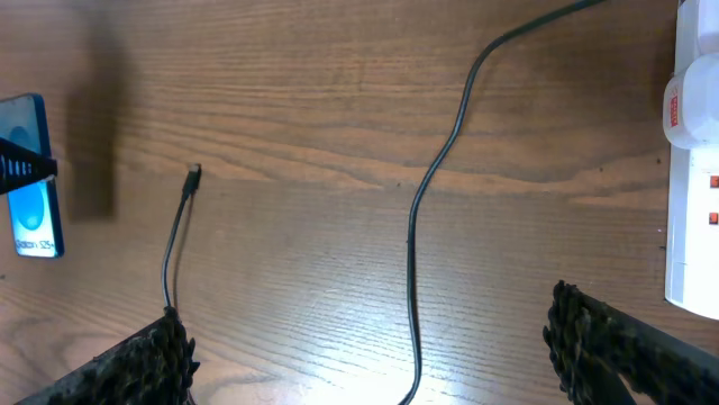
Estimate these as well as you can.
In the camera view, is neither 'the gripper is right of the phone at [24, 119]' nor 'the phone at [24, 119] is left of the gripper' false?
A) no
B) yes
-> B)
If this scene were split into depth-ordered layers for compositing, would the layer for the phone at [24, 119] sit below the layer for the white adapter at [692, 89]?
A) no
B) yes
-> B)
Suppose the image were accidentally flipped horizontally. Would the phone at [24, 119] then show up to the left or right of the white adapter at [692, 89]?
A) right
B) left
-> A)
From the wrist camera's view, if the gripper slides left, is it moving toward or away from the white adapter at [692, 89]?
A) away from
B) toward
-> A)
